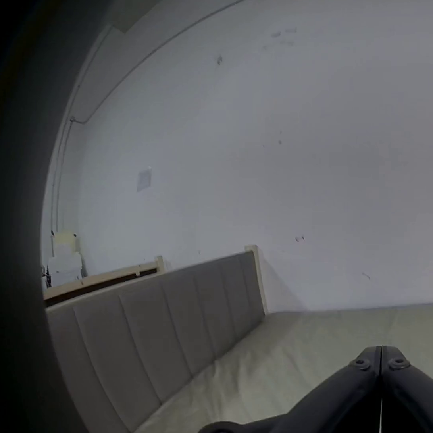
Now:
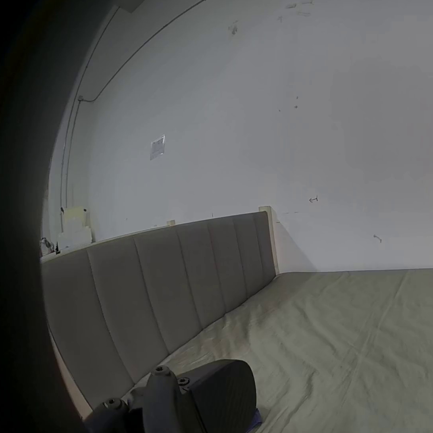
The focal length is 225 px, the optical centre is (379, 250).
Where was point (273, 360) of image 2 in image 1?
[265, 415]
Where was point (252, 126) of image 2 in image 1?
[236, 161]
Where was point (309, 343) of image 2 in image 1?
[299, 396]
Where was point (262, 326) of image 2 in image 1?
[252, 377]
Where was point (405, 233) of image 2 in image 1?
[394, 270]
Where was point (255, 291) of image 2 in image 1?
[244, 334]
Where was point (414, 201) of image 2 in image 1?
[402, 236]
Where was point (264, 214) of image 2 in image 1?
[251, 254]
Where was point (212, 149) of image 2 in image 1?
[197, 183]
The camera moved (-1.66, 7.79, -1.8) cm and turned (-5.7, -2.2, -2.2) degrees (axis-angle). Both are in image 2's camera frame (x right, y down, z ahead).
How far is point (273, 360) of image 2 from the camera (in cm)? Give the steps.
Match in image 1: (265, 415)
Lens distortion: too large to triangulate
Depth by eye ≈ 46.9 cm
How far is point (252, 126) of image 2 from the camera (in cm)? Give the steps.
Match in image 1: (236, 161)
Lens distortion: too large to triangulate
Depth by eye ≈ 105.3 cm
